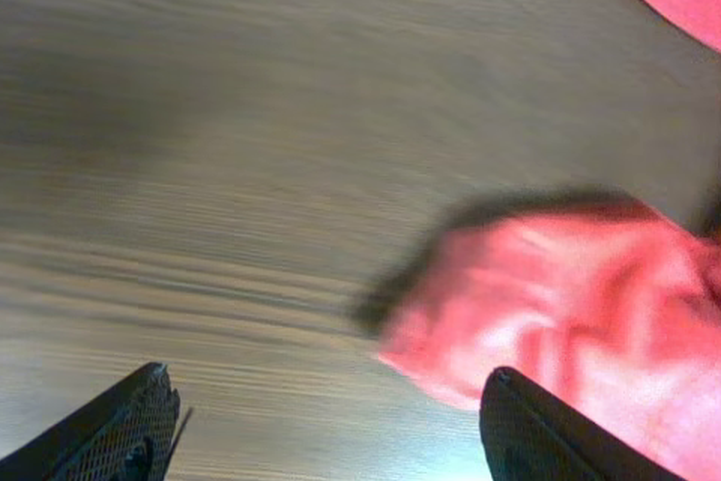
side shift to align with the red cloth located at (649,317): 16.7 cm right.
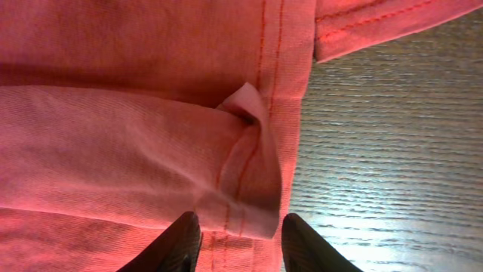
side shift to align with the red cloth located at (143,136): 3.7 cm left.
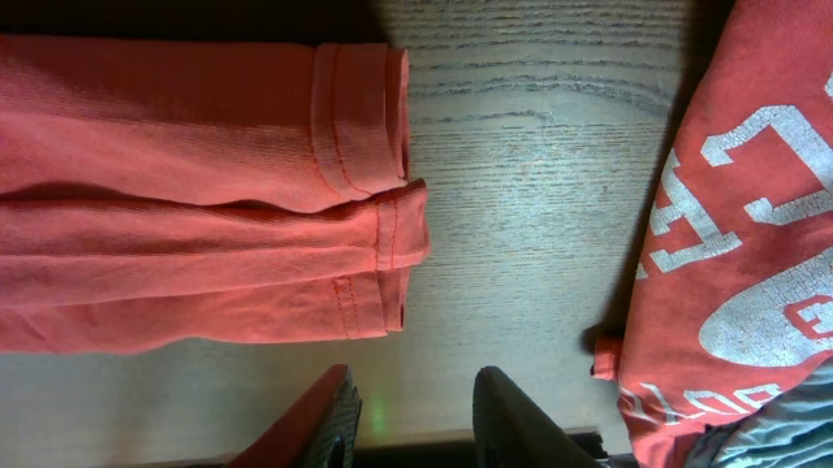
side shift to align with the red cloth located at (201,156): 5.6 cm left.
